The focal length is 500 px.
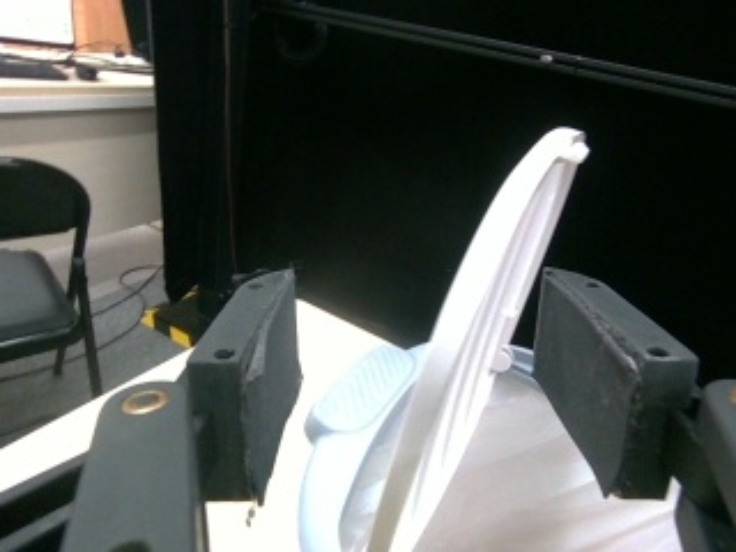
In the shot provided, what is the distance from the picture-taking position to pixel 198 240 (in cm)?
162.0

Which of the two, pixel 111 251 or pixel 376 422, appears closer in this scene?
pixel 376 422

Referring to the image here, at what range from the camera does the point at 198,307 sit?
171.8 cm

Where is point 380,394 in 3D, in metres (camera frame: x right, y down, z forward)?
(0.006, 0.051, 0.216)

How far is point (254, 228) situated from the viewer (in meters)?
1.557

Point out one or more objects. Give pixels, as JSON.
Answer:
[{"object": "lid", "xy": [481, 346]}]

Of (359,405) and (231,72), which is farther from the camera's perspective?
(231,72)

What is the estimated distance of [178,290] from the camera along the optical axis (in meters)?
1.675

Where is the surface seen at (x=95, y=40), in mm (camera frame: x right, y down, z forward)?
(-938, -812, 1711)

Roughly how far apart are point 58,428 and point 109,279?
63.16 inches

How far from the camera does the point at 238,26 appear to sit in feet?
4.177

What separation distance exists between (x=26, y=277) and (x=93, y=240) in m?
0.726

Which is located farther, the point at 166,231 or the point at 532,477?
the point at 166,231

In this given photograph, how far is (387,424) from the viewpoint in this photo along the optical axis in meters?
0.205

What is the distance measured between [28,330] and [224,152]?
2.340 ft

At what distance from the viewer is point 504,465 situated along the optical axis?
0.982ft

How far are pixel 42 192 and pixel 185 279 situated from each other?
83.5 centimetres

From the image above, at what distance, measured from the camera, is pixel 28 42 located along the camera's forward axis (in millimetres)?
1490
